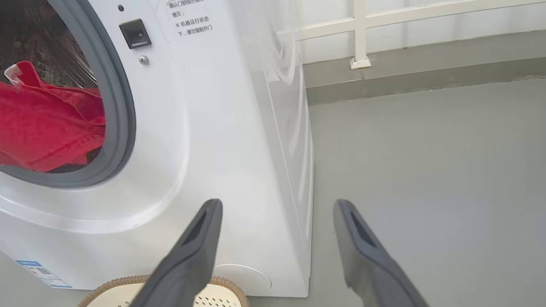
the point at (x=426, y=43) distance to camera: 94.1 centimeters
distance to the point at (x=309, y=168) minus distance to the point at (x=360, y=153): -14.8 centimeters
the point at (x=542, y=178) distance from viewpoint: 53.4 centimeters
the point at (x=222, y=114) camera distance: 24.7 centimeters
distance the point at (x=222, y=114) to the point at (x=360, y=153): 53.0 centimeters
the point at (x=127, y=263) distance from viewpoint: 44.1 centimeters
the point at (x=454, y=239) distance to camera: 47.7 centimeters
